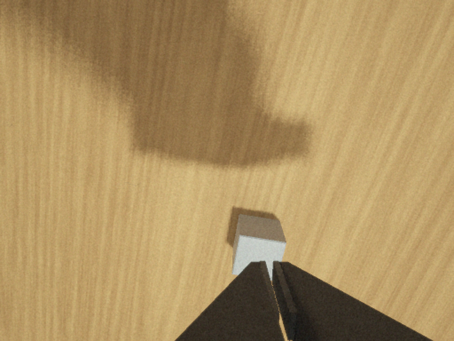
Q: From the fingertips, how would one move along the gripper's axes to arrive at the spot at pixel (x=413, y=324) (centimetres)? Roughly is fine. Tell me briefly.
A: Move 12 centimeters right, 10 centimeters down and 8 centimeters forward.
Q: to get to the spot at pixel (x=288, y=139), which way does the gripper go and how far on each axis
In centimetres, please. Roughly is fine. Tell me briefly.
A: It's 2 centimeters right, 3 centimeters up and 7 centimeters forward.
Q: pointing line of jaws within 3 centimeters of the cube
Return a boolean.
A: true
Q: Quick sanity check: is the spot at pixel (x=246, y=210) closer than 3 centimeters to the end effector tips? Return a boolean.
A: false
